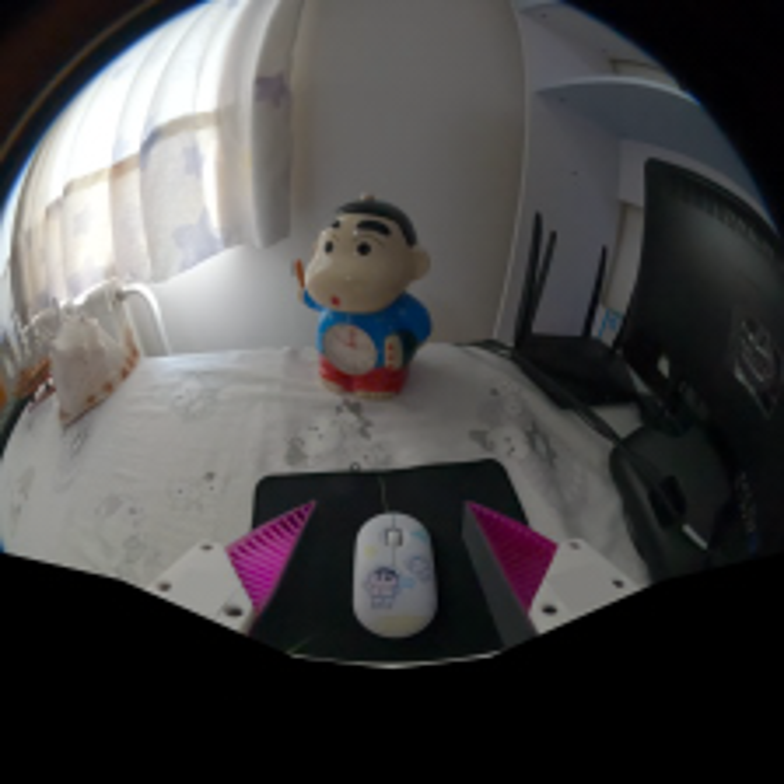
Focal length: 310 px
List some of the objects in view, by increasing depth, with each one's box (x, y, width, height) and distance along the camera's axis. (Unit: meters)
1. black mouse pad: [252, 458, 276, 204], 0.177 m
2. white computer mouse: [354, 511, 84, 126], 0.198 m
3. cartoon boy figurine clock: [301, 196, 129, 200], 0.262 m

